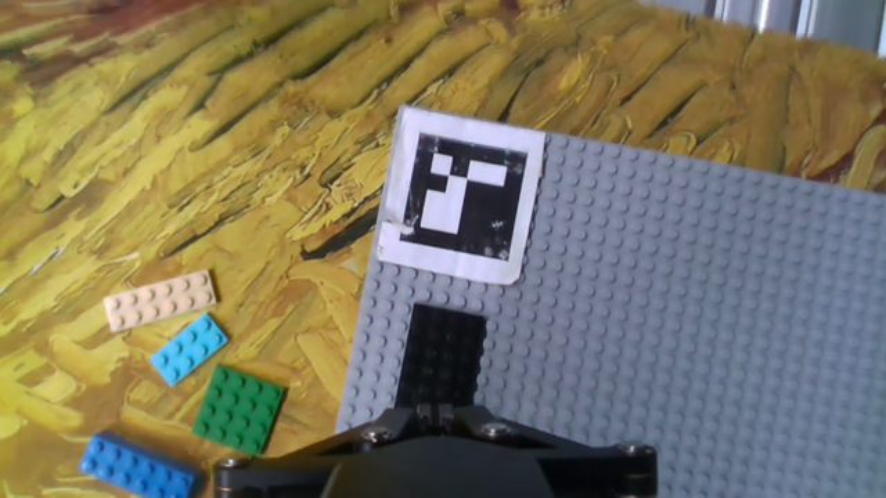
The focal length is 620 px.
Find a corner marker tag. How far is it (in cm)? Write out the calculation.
Position in the image: (465, 161)
Opposite edges: (443, 273), (474, 119)
Apparent size = √((474 − 443)² + (273 − 119)²) = 157 px
Actual size ≈ 7.1 cm
Distance = focal length × actual size / apparent size = 620 × 7.1 / 157 = 28.0 cm
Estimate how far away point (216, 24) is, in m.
0.29
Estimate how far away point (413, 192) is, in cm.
28.1
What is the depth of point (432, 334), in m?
0.28
